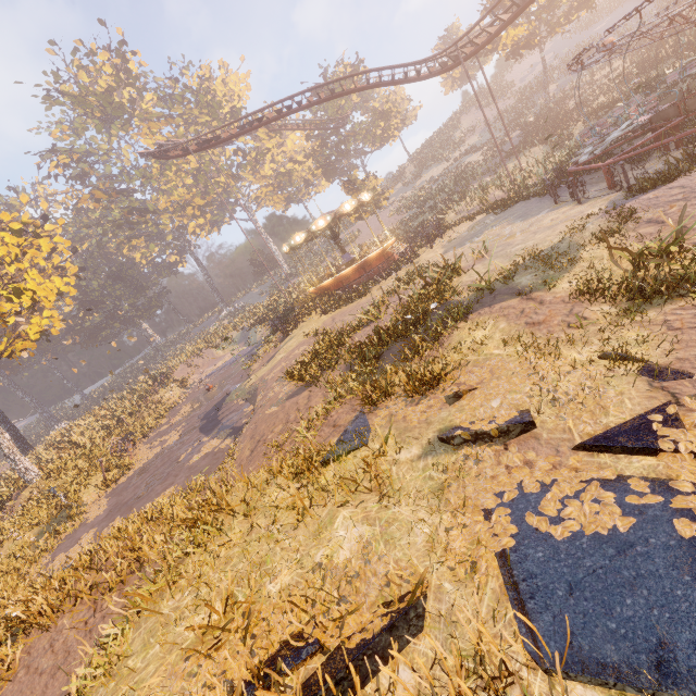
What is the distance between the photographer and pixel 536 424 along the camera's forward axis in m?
4.28

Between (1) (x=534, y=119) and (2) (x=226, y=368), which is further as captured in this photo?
(1) (x=534, y=119)

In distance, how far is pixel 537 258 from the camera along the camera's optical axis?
29.6 feet

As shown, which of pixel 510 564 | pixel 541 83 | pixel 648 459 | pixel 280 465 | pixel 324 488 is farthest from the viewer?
pixel 541 83

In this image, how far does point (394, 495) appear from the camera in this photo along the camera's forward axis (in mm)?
4473

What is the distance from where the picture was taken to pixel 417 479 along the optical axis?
4.56 metres

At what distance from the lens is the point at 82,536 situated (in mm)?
11039

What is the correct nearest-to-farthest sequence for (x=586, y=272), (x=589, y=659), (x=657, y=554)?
1. (x=589, y=659)
2. (x=657, y=554)
3. (x=586, y=272)

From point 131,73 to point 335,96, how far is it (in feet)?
150

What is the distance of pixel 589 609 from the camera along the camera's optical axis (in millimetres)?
2557

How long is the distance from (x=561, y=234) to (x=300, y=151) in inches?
2276

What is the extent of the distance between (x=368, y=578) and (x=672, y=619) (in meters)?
2.45

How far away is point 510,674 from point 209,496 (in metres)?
5.46

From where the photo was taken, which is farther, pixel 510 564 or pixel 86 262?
pixel 86 262

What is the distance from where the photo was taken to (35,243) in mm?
19391

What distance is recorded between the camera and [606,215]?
881cm

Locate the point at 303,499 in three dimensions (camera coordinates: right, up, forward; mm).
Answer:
(-664, -2287, 5246)

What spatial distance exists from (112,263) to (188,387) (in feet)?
161

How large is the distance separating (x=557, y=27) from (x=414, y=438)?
46.7 metres

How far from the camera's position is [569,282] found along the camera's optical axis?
7004mm

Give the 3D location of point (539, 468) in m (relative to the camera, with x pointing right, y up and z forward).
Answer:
(2.11, -1.32, 3.82)

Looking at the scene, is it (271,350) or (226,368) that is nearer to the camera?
(271,350)

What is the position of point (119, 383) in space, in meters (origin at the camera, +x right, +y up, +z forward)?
(-37.89, -5.85, 57.59)
